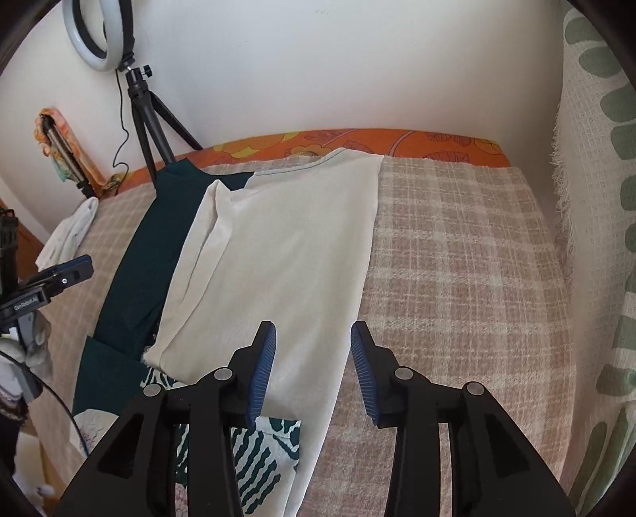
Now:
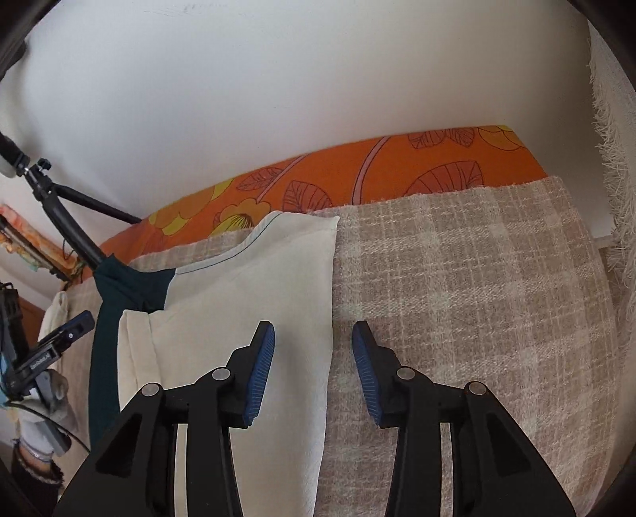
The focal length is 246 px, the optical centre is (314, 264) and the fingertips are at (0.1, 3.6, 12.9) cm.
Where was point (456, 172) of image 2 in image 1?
[452, 156]
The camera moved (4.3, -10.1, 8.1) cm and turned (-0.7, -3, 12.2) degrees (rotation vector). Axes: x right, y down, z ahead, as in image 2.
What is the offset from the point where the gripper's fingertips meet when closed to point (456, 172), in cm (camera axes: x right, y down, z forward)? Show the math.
Same point in image 1: (452, 156)
Lens distortion: too large to triangulate
Estimated depth ≈ 15.5 cm
Right of the camera ≈ 10.8 cm
Down from the camera ≈ -7.0 cm
Offset = (right, down, depth) − fingertips = (10.8, -7.0, 15.5) − (0.1, 3.6, 12.9) = (10.7, -10.6, 2.6) cm
Between the fingers? no
